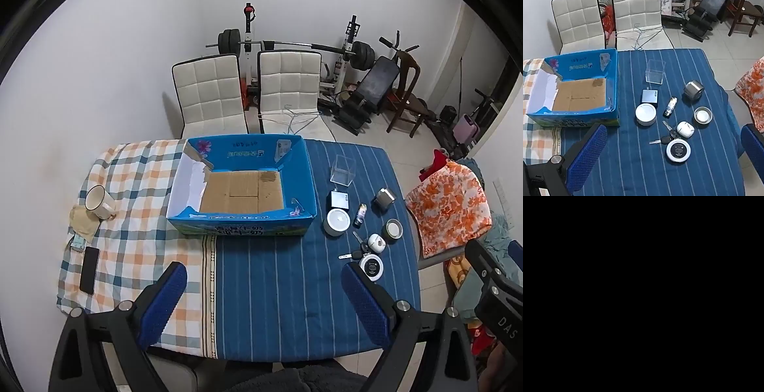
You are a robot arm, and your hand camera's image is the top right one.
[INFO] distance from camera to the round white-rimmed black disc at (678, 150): 455 mm.
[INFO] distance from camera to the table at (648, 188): 421 mm.
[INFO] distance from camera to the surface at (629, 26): 1263 mm.
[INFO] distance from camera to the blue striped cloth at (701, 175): 428 mm.
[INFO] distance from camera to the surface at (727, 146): 468 mm.
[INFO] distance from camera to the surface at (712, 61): 1569 mm.
